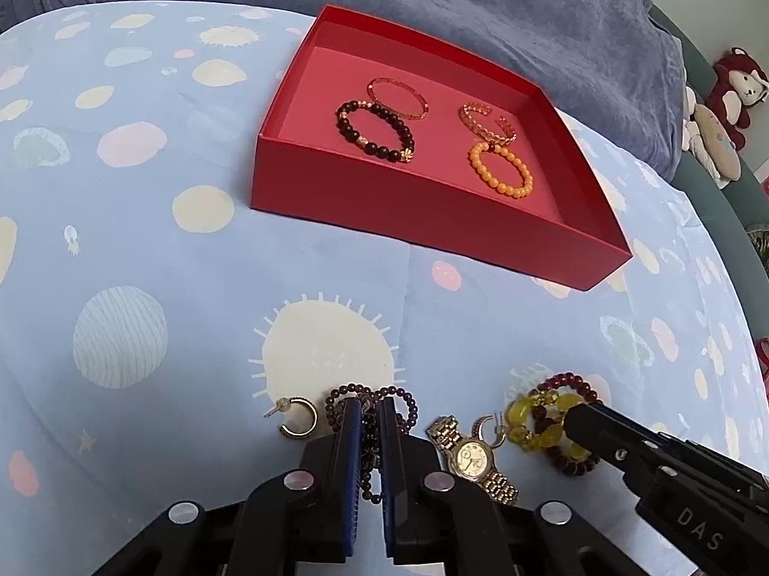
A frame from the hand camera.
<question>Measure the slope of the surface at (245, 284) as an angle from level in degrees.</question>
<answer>0 deg.</answer>
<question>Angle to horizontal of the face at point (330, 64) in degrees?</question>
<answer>1 deg.</answer>
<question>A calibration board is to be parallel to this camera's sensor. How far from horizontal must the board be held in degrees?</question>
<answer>37 deg.</answer>
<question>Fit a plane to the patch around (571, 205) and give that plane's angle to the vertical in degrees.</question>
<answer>3 deg.</answer>
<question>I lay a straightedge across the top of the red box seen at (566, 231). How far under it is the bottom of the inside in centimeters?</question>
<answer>5 centimetres.</answer>
